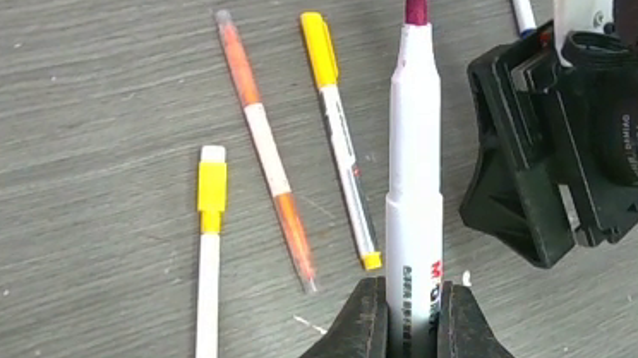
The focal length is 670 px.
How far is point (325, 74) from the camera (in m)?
0.356
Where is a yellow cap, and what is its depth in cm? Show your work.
Position in the image: (316, 29)
Endpoints: (310, 12), (329, 84)
Size in the image = √((329 - 310)² + (84 - 12)²) = 74 px
Real size ≈ 4.0 cm
Distance = focal length × real size / size in the image = 670 × 4.0 / 74 = 36.2 cm
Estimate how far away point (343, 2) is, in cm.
37.8
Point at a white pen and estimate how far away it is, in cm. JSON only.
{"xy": [414, 201], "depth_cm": 11.2}
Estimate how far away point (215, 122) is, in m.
0.340
